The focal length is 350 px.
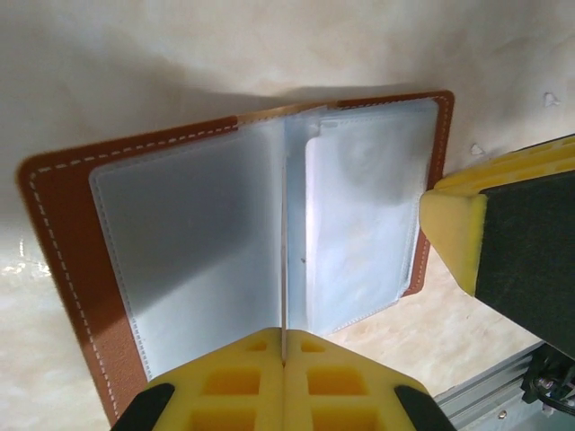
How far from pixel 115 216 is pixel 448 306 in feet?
0.66

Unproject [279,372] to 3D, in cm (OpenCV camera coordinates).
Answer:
(0.0, 3.0, 6.8)

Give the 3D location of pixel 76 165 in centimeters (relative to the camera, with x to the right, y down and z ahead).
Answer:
(-5.9, -1.5, 10.0)

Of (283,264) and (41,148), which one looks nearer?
(41,148)

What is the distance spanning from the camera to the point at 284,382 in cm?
6.4

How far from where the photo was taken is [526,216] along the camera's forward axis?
97 millimetres

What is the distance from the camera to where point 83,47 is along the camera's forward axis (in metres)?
0.09

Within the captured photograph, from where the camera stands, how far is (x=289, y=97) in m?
0.12

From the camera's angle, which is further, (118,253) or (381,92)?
(381,92)

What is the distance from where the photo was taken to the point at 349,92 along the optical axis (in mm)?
131

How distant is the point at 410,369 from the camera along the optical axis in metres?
0.23

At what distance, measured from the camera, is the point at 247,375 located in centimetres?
7.1

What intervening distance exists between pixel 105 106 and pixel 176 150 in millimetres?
23

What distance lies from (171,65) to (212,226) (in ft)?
0.17

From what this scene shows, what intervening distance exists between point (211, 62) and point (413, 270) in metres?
0.14

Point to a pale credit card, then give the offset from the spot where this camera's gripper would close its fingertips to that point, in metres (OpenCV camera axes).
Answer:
[359,224], offset (0.030, -0.032, 0.048)

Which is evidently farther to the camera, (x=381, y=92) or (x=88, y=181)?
(x=381, y=92)

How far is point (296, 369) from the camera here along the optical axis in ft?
0.23
